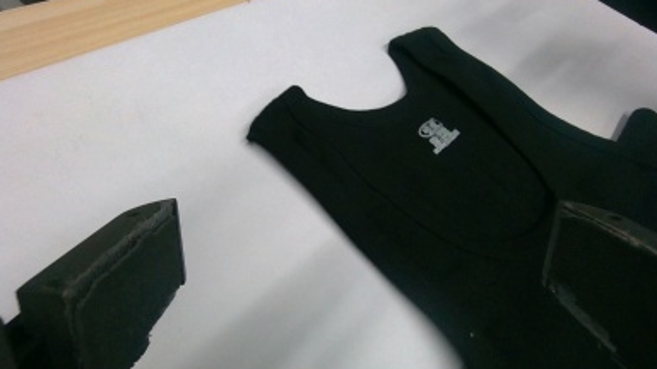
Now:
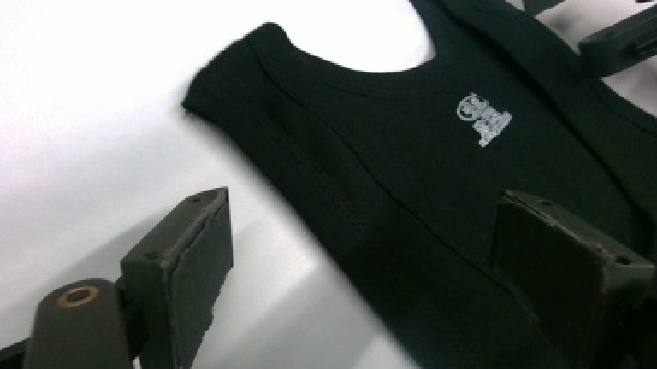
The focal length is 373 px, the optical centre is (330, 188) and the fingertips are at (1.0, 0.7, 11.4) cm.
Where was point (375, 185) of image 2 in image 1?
[362, 181]
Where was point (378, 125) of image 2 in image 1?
[364, 144]
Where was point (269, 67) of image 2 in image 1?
[295, 112]
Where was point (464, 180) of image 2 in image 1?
[421, 176]
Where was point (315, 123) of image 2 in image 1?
[324, 145]
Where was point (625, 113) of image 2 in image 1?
[551, 125]
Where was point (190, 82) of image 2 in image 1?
[251, 124]
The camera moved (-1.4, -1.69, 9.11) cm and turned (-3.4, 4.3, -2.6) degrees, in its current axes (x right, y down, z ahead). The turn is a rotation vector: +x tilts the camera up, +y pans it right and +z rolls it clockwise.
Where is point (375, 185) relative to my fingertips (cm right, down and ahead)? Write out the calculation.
Same point in image 1: (362, 181)
Lens distortion: small
Without the rotation = (362, 181) rotated by (3.4, -4.3, 2.6) degrees = (335, 160)
Parallax in x = 335 − 375 = -40 px
Pixels from centre = 335 − 330 = 5 px
Depth = (focal length × move right − pixels from centre × move ahead) / parallax = (373 × (-1.4) − 5 × 9.11) / (-40) = (-522.2 − 45.55) / (-40) = -567.75 / (-40) = 14.2 cm
Right of the camera = (x − centre x) × depth / focal length = (375 − 330) × 14.2 / 373 = 1.7 cm
Down from the camera = (y − centre y) × depth / focal length = (185 − 188) × 14.2 / 373 = -0.1 cm
Offset = (right, down, depth) − fingertips = (1.7, -0.1, 14.2) − (1.0, 0.7, 11.4) = (0.7, -0.8, 2.8) cm
If I closed now, would that point be between the fingertips? no
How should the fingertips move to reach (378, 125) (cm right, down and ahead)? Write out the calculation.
Same point in image 1: (364, 144)
Lens distortion: small
Without the rotation = (364, 144) rotated by (3.4, -4.3, 2.6) degrees = (339, 123)
Parallax in x = 339 − 378 = -39 px
Pixels from centre = 339 − 330 = 9 px
Depth = (focal length × move right − pixels from centre × move ahead) / parallax = (373 × (-1.4) − 9 × 9.11) / (-39) = (-522.2 − 81.99) / (-39) = -604.19 / (-39) = 15.5 cm
Right of the camera = (x − centre x) × depth / focal length = (378 − 330) × 15.5 / 373 = 2.0 cm
Down from the camera = (y − centre y) × depth / focal length = (125 − 188) × 15.5 / 373 = -2.6 cm
Offset = (right, down, depth) − fingertips = (2.0, -2.6, 15.5) − (1.0, 0.7, 11.4) = (1.0, -3.3, 4.1) cm
If I closed now, would that point be between the fingertips? no
